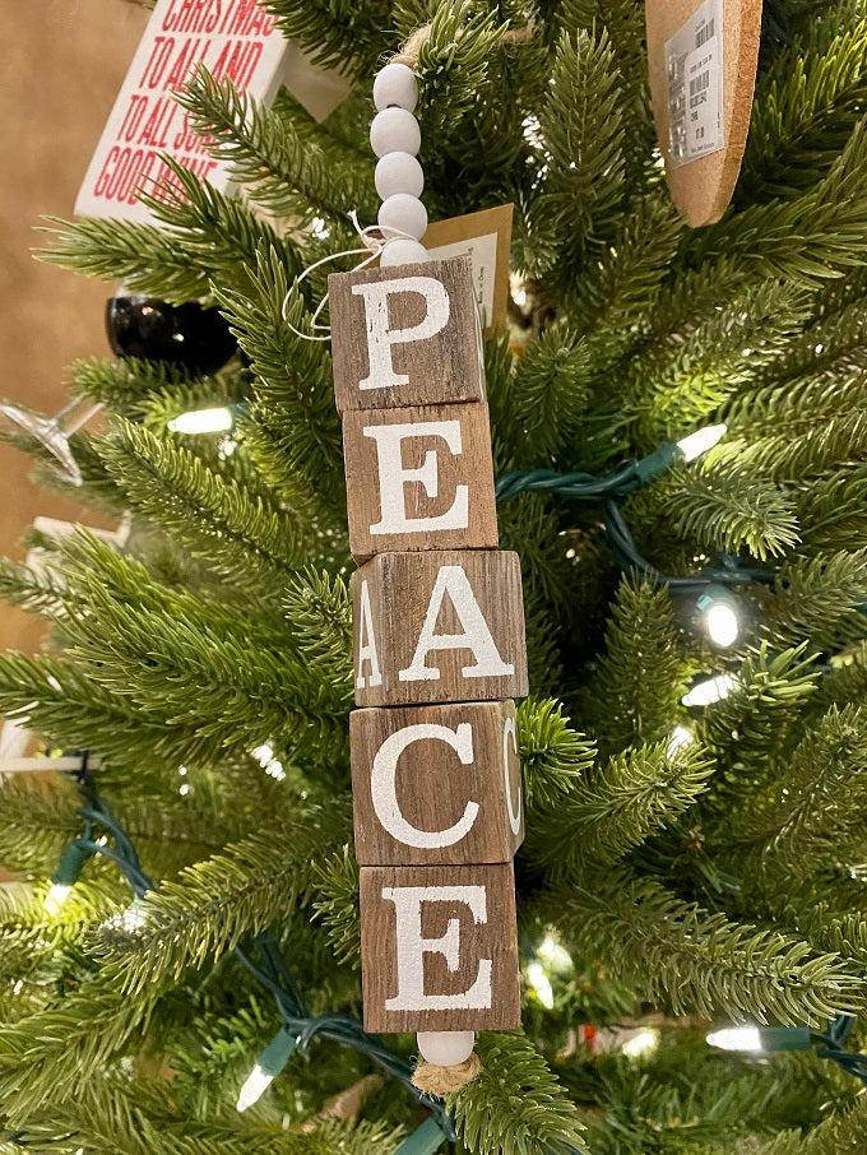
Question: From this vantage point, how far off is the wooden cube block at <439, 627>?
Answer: roughly 11.4 inches

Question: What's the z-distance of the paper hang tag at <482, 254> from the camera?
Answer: roughly 14.0 inches

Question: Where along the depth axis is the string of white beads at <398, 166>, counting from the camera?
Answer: roughly 12.6 inches

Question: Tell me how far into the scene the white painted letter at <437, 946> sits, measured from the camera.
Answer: roughly 11.2 inches

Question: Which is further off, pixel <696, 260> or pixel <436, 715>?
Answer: pixel <696, 260>

